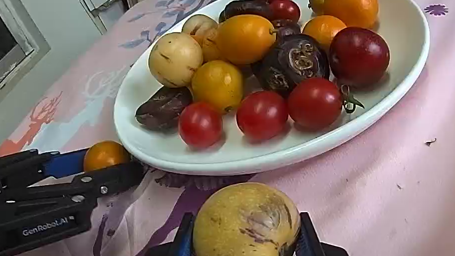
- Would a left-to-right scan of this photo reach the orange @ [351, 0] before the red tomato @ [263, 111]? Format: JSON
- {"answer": "no"}
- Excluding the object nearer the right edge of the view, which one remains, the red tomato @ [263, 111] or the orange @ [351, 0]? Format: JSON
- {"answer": "the red tomato"}
